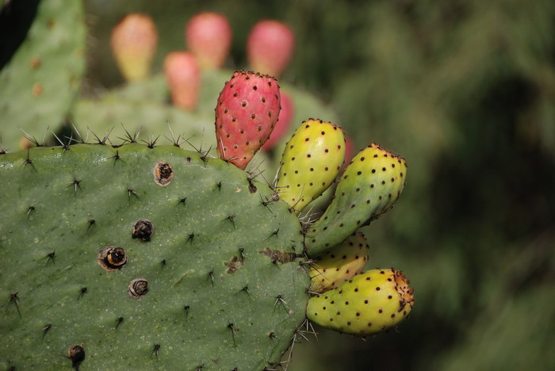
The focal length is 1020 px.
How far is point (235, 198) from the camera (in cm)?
64.1
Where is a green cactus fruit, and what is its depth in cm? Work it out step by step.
Position in the image: (359, 196)
Endpoints: (309, 254), (396, 154)
Size in pixels = √((396 − 309)² + (254 − 154)²) = 133 px
True size ≈ 8.4 cm
Depth = focal length × true size ÷ size in pixels = 1020 × 8.4 ÷ 133 = 64.4 cm
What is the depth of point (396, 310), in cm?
62.6
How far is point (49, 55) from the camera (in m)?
0.829
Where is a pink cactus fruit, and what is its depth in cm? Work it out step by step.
Position in the image: (246, 116)
Endpoints: (231, 162), (258, 73)
Size in pixels = √((258 − 231)² + (162 − 73)²) = 93 px
True size ≈ 6.0 cm
Depth = focal length × true size ÷ size in pixels = 1020 × 6.0 ÷ 93 = 65.8 cm
